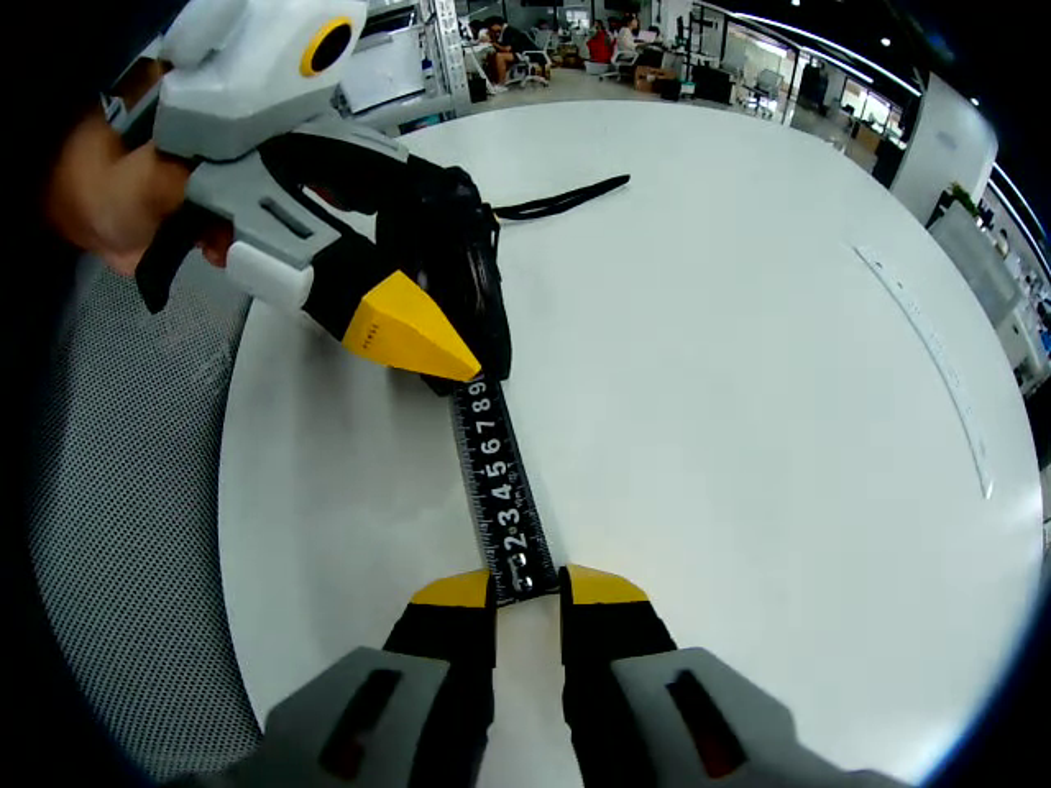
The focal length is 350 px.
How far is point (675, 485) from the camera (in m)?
0.14
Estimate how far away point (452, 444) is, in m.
0.15
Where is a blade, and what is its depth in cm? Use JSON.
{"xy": [496, 476], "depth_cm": 12.8}
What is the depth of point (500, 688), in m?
0.10
